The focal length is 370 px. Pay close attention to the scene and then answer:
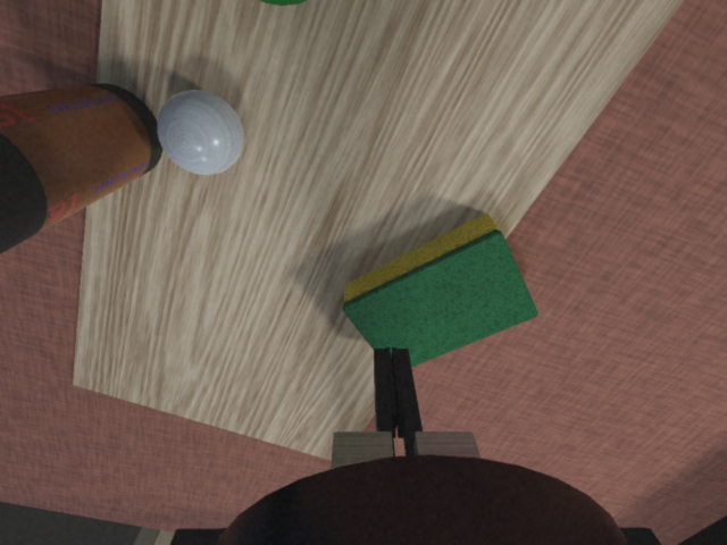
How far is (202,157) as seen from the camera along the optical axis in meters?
0.189

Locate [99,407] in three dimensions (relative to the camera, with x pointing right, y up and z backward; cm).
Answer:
(-25.4, -12.9, -35.7)

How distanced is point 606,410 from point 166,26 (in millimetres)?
441

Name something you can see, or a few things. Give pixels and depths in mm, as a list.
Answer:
- ball (200, 132): 182 mm
- sponge (442, 294): 240 mm
- bottle (68, 153): 155 mm

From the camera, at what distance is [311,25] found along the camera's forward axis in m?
0.192

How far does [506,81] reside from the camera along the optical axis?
204 millimetres

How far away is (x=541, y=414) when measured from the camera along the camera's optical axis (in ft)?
1.143

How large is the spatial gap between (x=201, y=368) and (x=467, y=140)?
27.9cm

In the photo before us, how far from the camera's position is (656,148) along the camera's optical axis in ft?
0.728

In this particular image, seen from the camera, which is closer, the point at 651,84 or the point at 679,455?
the point at 651,84

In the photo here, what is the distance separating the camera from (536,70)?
0.201m

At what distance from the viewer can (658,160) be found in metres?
0.226

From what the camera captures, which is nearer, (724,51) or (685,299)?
(724,51)

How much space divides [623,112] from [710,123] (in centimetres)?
5.2

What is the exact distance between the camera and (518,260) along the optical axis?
264 mm

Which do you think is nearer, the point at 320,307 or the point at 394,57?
the point at 394,57

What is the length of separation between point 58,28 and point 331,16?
146 millimetres

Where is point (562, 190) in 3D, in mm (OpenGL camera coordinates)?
(127, 52, -237)
